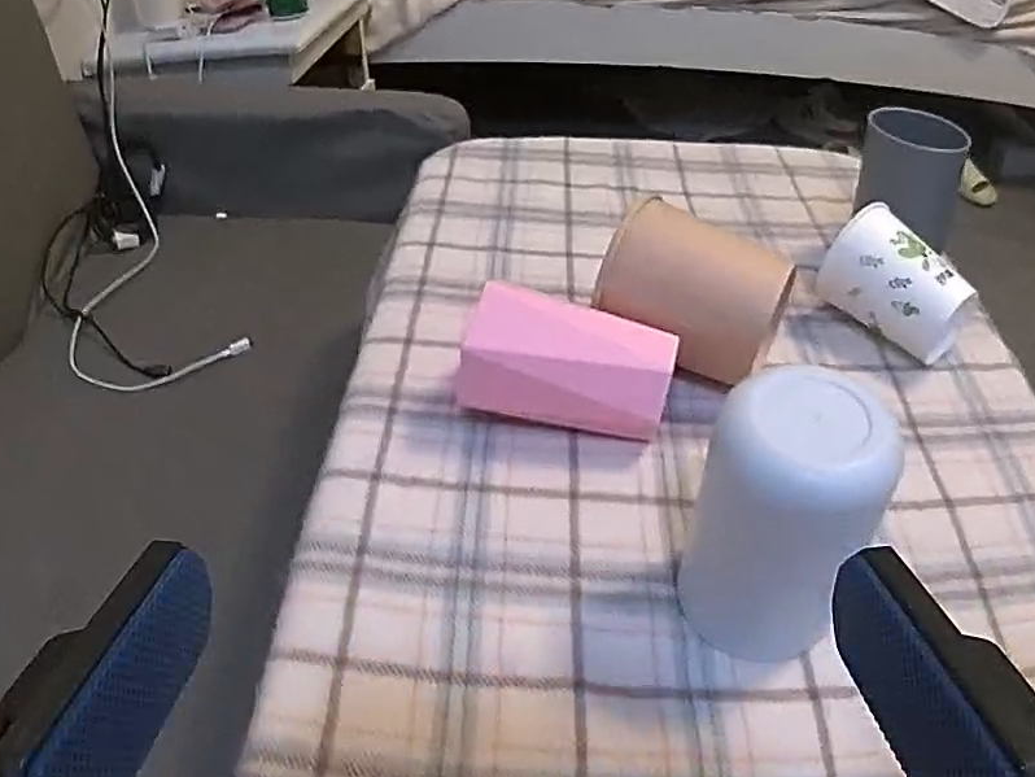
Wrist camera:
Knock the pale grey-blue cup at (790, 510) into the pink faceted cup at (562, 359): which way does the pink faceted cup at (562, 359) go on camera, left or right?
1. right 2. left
2.
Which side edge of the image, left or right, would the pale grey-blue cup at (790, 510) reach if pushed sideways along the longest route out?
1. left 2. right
1.
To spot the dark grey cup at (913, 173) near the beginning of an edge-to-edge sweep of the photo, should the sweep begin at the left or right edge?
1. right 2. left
1.
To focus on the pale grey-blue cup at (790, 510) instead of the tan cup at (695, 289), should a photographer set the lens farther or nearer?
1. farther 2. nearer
2.
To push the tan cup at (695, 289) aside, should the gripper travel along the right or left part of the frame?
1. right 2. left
1.
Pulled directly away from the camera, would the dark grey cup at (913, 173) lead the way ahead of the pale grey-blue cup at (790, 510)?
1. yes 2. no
1.
